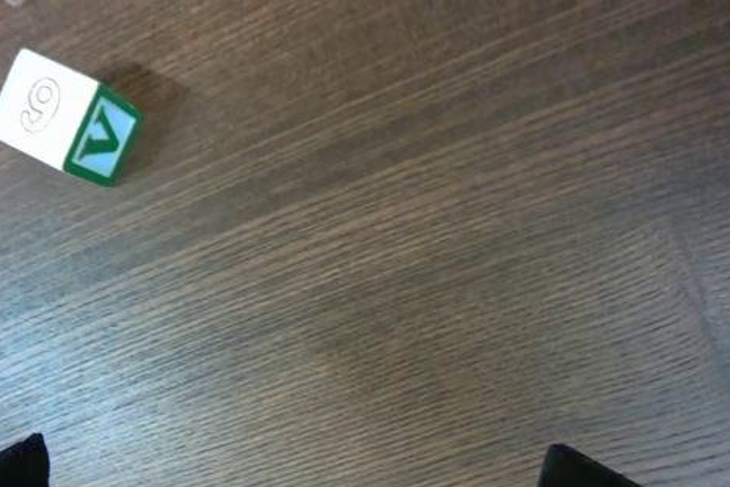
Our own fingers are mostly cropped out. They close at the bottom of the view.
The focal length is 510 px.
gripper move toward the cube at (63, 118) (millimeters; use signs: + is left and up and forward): [70, 52, 88]
